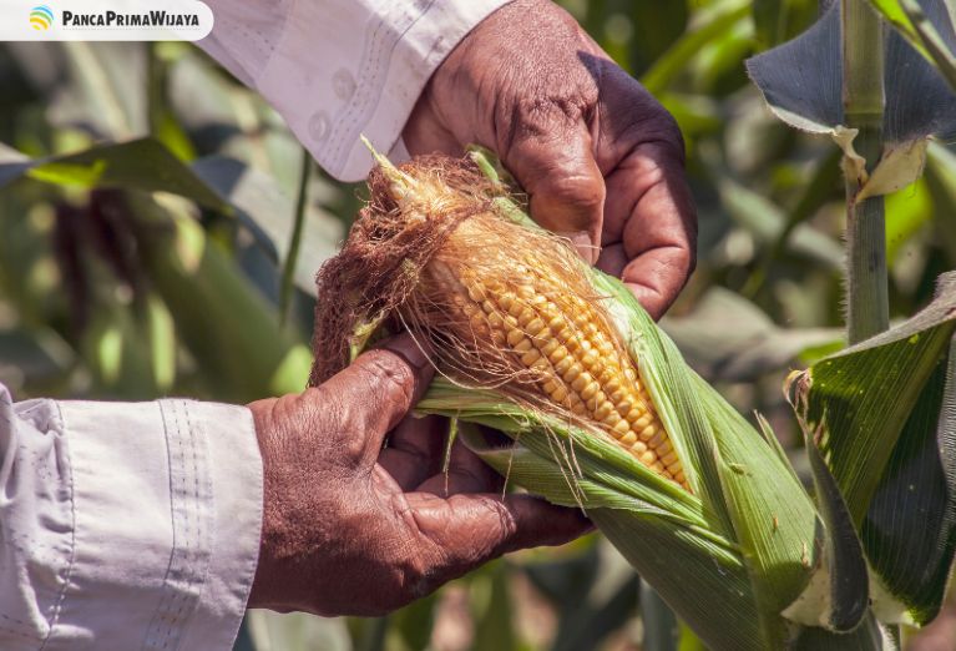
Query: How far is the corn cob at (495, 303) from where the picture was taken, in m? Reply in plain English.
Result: Measured from the camera, the corn cob at (495, 303) is 0.863 meters away.
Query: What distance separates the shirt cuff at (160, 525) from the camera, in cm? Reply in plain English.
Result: The shirt cuff at (160, 525) lies at roughly 78.3 centimeters from the camera.
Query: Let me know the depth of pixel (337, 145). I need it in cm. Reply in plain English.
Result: Pixel (337, 145) is at a depth of 107.2 centimeters.
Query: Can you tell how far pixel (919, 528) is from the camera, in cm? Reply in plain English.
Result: The distance from the camera to pixel (919, 528) is 82.7 centimeters.
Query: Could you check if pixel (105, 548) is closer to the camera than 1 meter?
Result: Yes
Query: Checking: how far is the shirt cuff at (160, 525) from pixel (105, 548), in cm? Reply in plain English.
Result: The straight-line distance between the shirt cuff at (160, 525) and pixel (105, 548) is 2.3 centimeters.
